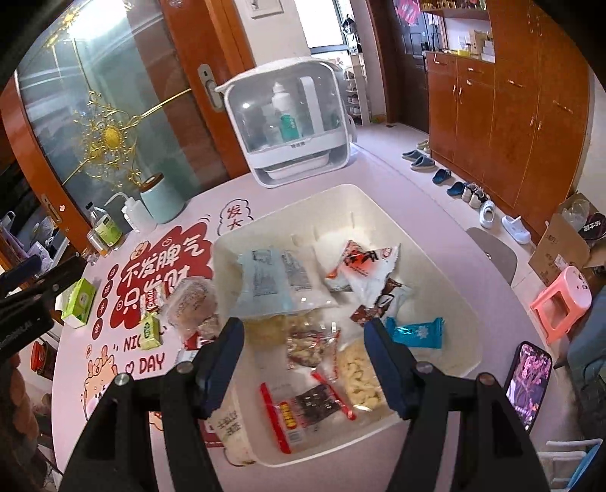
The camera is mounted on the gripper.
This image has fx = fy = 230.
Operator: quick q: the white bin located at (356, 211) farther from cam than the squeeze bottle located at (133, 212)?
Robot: No
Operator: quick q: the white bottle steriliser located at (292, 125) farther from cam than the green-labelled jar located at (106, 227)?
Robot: No
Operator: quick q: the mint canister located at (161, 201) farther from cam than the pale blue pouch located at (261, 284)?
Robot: Yes
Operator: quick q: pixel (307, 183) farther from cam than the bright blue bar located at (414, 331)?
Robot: Yes
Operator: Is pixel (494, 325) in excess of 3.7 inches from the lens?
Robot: Yes
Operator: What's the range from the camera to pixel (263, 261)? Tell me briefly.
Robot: In this image, the depth of pixel (263, 261) is roughly 0.325 metres.
